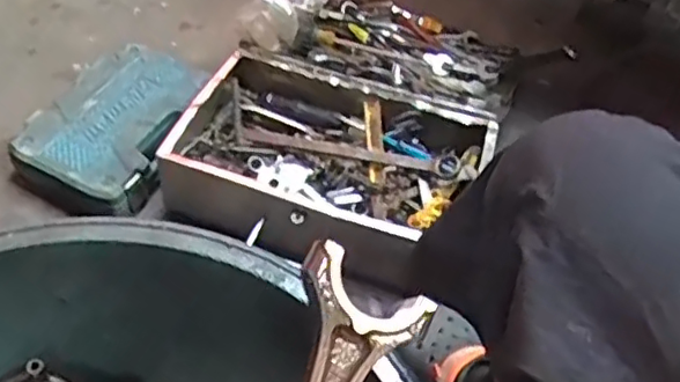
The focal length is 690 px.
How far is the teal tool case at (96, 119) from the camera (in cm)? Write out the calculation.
Edge pixels: (145, 46), (63, 210)
Actual size ≈ 27.2 cm
Size in pixels = √((145 − 63)² + (210 − 46)²) = 183 px
Depth = focal length × actual size ÷ size in pixels = 690 × 27.2 ÷ 183 = 102.6 cm
